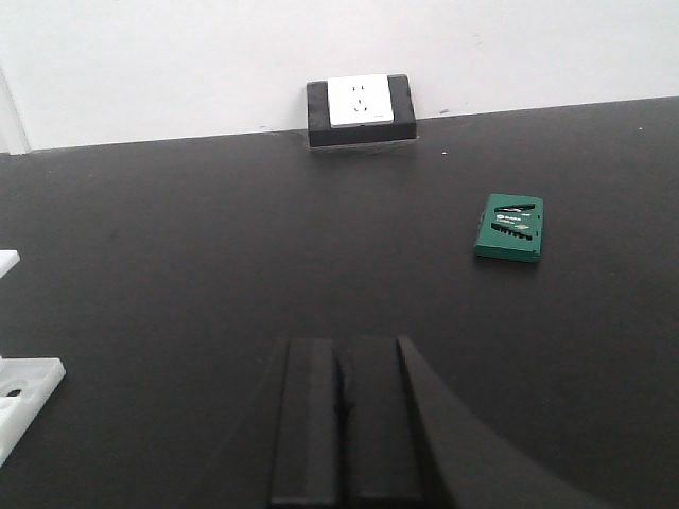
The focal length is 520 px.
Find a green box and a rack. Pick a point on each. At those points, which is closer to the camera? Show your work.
Green box: at (509, 226), depth ≈ 46.3 cm
Rack: at (28, 387), depth ≈ 32.6 cm
Comparison: 32.6 < 46.3
Answer: rack
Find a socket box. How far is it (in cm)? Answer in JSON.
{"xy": [361, 106], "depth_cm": 71.6}
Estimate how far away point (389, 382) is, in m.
0.097
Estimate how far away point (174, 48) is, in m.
0.733
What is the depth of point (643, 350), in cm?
33.7
